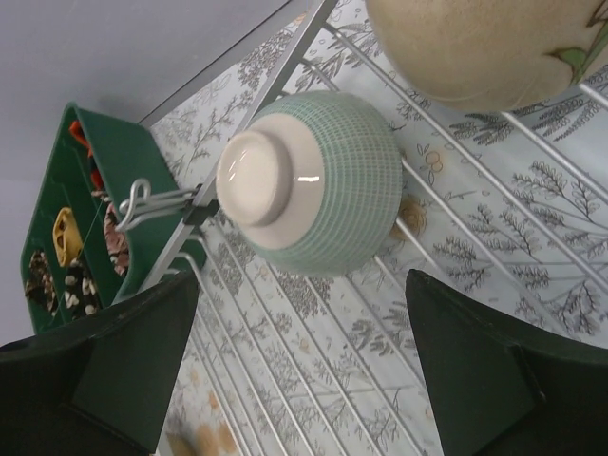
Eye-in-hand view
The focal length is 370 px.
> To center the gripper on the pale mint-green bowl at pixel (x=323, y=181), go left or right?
Right.
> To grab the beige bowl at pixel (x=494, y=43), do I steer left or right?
Right.
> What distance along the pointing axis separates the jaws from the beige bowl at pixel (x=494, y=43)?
39 mm.
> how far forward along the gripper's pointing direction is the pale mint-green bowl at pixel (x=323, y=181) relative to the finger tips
49 mm.
